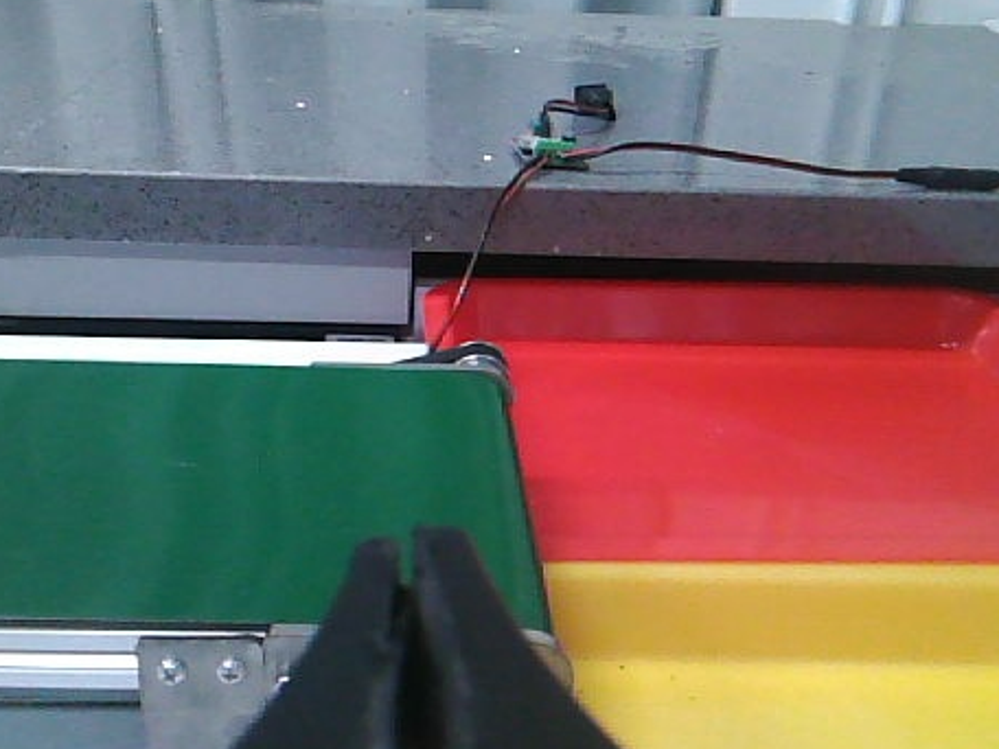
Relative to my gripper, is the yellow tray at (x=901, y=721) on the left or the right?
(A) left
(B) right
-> B
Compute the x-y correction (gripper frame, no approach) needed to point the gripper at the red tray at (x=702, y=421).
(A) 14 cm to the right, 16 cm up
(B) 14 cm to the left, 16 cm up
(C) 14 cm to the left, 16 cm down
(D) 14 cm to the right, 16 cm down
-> D
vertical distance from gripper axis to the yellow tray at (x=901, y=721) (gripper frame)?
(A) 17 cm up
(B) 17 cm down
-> B
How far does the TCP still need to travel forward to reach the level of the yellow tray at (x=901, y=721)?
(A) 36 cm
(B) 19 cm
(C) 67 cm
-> B
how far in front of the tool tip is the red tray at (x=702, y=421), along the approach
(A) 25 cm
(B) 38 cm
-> B
